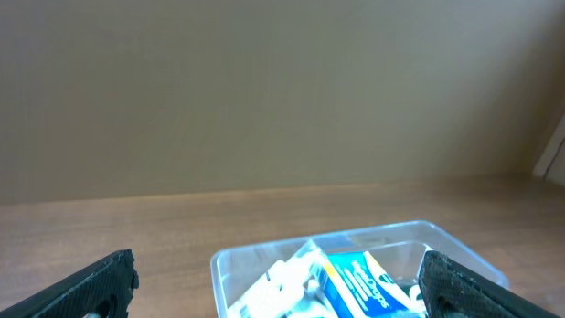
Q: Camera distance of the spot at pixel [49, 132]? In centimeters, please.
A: 53.0 centimetres.
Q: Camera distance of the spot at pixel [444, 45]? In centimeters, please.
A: 66.6 centimetres.
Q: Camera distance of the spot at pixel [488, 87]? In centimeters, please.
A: 74.6 centimetres.
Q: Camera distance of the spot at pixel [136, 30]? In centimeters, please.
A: 50.3 centimetres.
